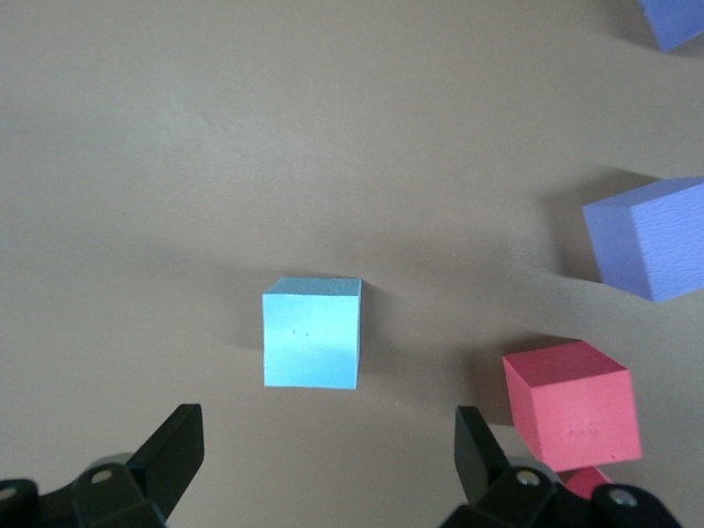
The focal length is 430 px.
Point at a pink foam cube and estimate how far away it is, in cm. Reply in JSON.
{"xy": [573, 402], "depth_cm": 26.4}
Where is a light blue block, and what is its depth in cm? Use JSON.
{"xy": [311, 314], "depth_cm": 26.4}
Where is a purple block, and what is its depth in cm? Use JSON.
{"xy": [675, 21], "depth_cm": 26.7}
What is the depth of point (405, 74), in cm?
29.6
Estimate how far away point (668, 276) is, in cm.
25.0
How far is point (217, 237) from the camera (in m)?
0.318
